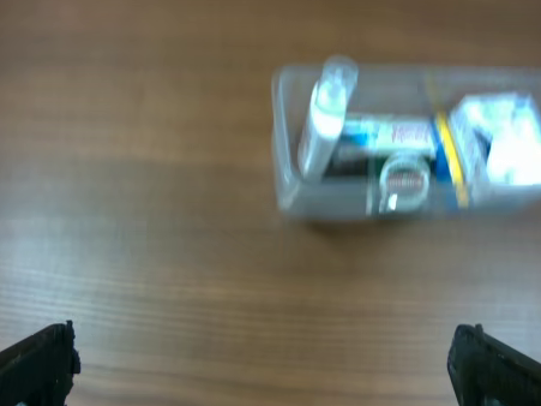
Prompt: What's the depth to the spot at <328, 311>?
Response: Maybe 39.2 cm.

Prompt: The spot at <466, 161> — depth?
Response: The camera is 42.5 cm from the spot at <466, 161>.

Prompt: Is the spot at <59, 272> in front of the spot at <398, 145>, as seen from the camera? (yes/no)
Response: yes

